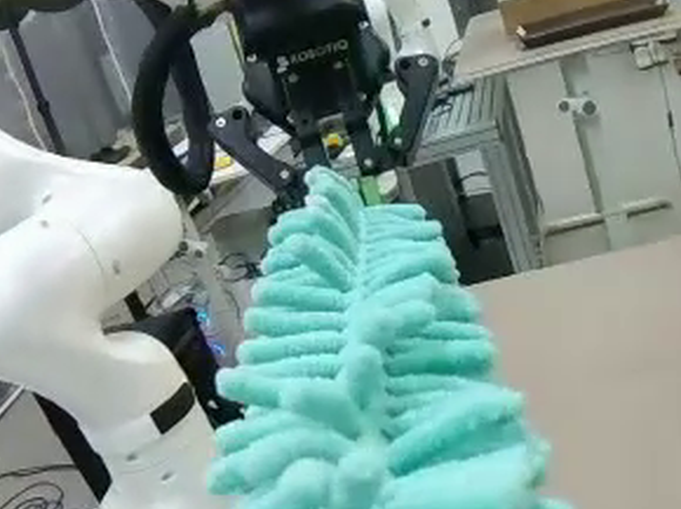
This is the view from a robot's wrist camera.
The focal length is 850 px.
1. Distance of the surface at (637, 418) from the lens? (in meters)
0.59
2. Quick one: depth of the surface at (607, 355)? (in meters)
0.68
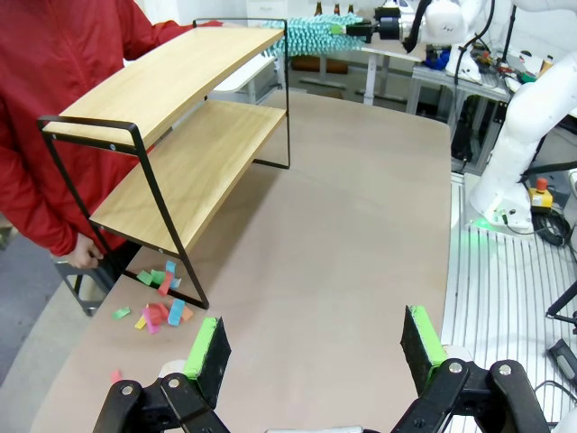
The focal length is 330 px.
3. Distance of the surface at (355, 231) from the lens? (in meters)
0.65
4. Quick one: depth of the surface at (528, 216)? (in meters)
0.81
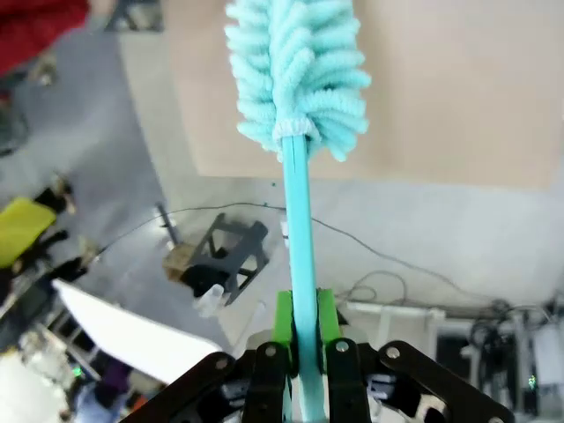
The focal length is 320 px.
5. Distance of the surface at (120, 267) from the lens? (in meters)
2.79
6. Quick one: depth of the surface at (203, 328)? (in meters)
2.81
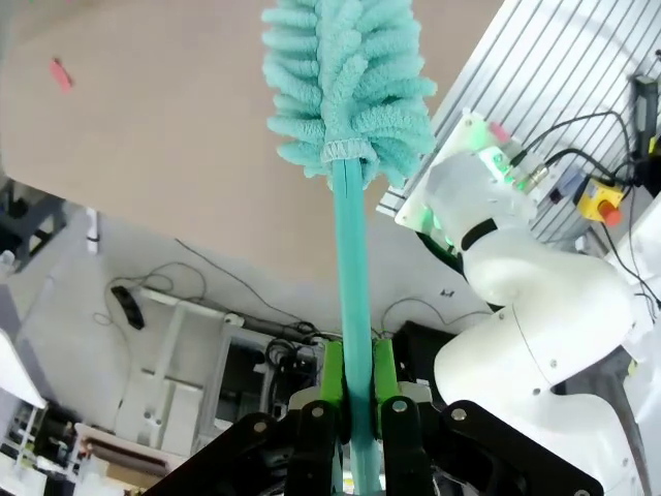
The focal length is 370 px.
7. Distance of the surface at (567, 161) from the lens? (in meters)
0.59
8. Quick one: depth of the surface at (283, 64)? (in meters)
0.12
